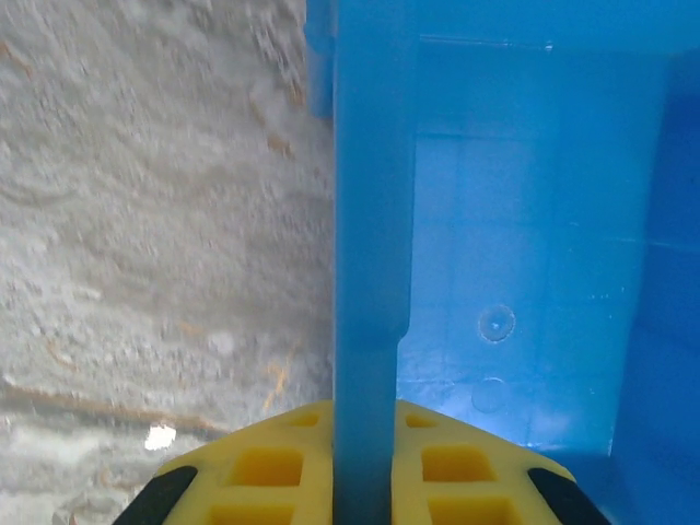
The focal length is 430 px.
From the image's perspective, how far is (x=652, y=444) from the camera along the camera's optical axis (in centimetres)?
17.7

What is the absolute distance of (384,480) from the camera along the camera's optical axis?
67 mm

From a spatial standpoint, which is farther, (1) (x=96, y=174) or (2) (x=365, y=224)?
(1) (x=96, y=174)

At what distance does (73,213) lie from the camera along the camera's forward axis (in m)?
0.160

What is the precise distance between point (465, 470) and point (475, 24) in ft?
0.492

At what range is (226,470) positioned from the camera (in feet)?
0.214

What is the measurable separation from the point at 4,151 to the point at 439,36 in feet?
0.536

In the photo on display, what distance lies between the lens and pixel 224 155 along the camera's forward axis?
0.161 meters

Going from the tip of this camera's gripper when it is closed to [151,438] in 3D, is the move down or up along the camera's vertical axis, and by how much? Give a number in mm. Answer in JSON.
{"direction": "down", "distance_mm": 39}

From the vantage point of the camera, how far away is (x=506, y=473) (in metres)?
0.061

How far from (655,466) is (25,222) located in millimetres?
267

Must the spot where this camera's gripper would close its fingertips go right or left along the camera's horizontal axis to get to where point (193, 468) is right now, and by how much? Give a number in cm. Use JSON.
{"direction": "left", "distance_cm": 2.5}

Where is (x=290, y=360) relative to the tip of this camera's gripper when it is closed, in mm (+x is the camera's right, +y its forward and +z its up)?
(-28, 86, -5)

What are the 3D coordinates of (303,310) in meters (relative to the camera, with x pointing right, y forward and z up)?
(-0.021, 0.175, -0.019)

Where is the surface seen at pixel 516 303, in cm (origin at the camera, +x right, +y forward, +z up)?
(6.7, 17.8, -1.7)

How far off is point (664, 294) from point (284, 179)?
0.159 meters

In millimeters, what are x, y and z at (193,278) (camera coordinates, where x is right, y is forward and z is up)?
(-64, 168, -6)

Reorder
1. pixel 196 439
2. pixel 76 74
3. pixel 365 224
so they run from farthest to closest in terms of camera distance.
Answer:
1. pixel 196 439
2. pixel 76 74
3. pixel 365 224

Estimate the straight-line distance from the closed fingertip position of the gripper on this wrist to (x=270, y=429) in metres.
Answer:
0.025

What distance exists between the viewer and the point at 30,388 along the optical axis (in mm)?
170

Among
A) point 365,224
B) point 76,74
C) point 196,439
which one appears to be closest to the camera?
point 365,224

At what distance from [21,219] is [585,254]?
0.221 m

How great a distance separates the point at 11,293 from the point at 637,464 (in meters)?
0.265

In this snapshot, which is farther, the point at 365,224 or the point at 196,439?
the point at 196,439

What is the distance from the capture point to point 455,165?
0.165 meters

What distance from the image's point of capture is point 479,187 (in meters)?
0.167
